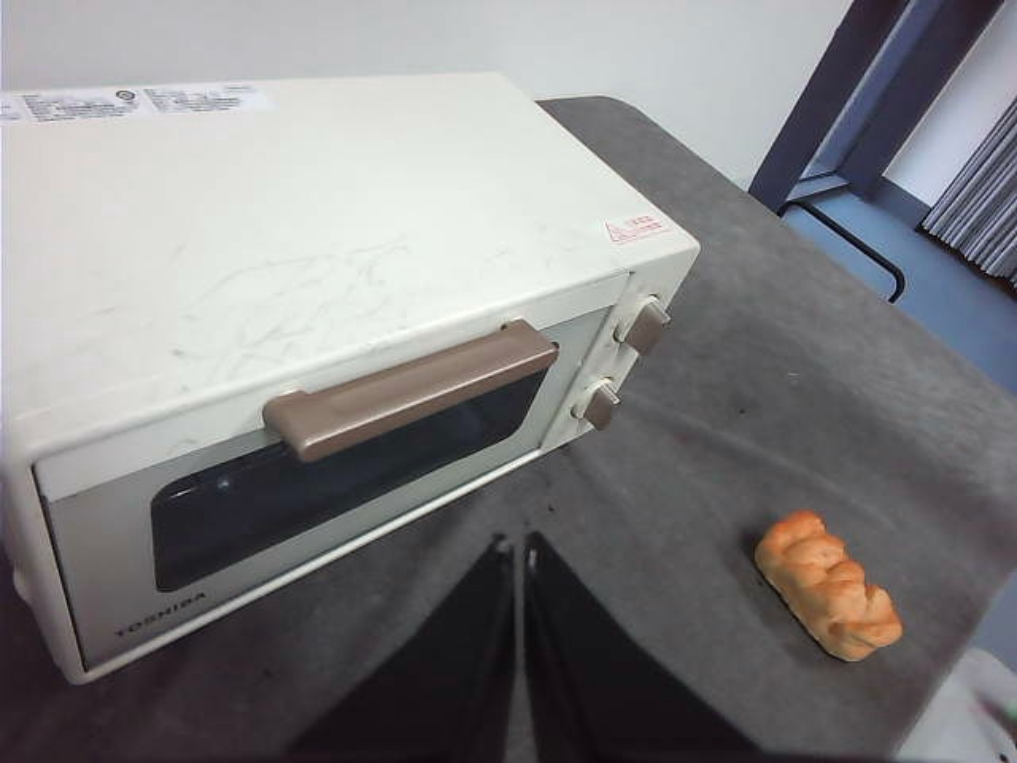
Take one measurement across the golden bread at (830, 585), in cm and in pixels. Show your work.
Actual span: about 5.8 cm
Edge pixels: (795, 617), (857, 562)
Span in the image = sqrt((857 - 795)^2 + (617 - 562)^2) = 83 px
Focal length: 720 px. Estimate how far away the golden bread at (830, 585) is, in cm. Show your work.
Distance = focal length * actual span / span in the image = 720 * 5.8 / 83 = 50.3 cm
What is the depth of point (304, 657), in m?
0.401
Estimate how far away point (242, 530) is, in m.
0.335
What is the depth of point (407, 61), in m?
0.837
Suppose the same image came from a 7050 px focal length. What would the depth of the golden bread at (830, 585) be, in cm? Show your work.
Distance = focal length * actual span / span in the image = 7050 * 5.8 / 83 = 492.7 cm
